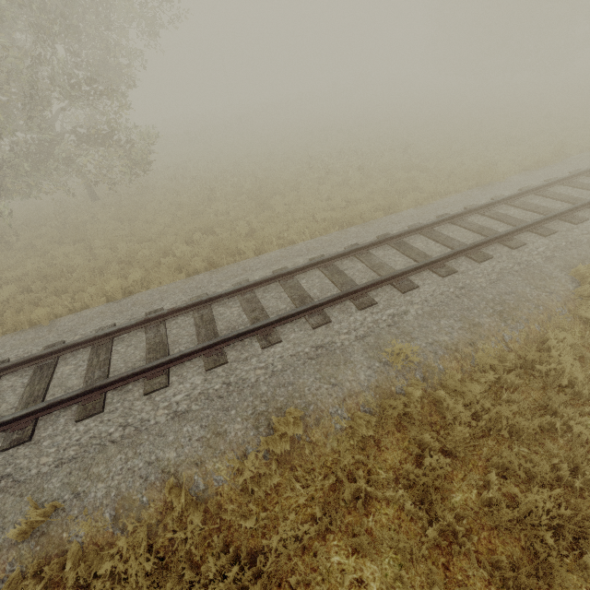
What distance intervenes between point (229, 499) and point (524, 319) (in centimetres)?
608

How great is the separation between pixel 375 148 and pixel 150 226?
43.3ft

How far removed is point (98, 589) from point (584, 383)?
731 centimetres

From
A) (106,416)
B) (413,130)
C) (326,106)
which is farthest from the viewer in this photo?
(326,106)

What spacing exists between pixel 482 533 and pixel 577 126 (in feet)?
69.9

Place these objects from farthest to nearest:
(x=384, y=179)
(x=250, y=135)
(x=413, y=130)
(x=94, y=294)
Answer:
1. (x=250, y=135)
2. (x=413, y=130)
3. (x=384, y=179)
4. (x=94, y=294)

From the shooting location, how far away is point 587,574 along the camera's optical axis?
127 inches

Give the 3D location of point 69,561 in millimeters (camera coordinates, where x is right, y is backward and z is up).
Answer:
(-2688, -3518, -3182)

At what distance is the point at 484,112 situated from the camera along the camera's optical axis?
72.5ft

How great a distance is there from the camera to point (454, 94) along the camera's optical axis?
106 ft

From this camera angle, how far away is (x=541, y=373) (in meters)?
5.10

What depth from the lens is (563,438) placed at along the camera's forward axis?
4359 mm

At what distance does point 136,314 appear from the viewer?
7.08 metres

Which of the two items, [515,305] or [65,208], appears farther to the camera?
[65,208]

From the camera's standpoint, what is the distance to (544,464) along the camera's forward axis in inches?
154

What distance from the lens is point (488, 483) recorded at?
13.0ft

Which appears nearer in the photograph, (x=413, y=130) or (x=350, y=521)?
(x=350, y=521)

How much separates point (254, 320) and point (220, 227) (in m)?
6.85

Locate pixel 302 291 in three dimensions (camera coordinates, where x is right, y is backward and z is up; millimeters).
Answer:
(181, -6832, 75)

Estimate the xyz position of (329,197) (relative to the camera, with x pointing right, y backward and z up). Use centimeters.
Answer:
(156, -1331, 439)

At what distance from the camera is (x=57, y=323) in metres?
7.54

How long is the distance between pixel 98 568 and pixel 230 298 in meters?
4.86

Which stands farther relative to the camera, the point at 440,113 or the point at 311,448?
the point at 440,113
